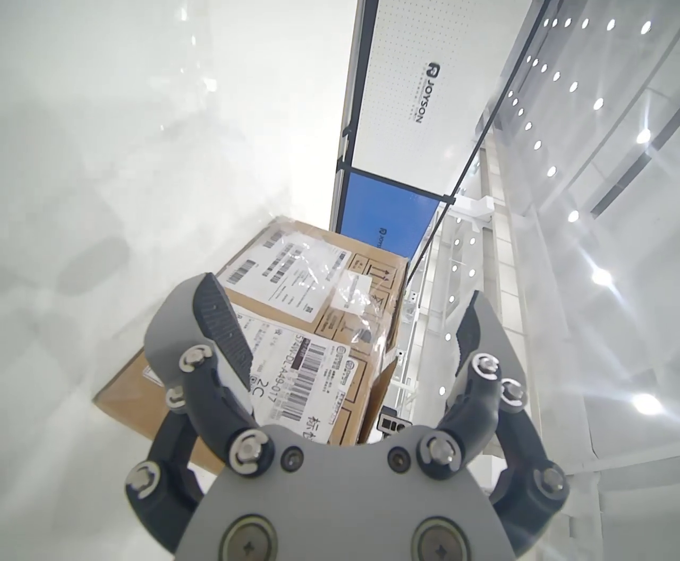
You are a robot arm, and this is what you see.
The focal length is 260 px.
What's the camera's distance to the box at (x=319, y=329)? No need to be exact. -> 21 centimeters.
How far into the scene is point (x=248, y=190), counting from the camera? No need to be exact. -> 23 centimeters.
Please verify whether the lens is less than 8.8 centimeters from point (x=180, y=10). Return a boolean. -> False
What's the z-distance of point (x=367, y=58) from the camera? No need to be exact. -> 182 centimeters.
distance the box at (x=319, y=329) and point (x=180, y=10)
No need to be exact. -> 21 centimeters.
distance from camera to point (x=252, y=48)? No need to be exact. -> 17 centimeters.
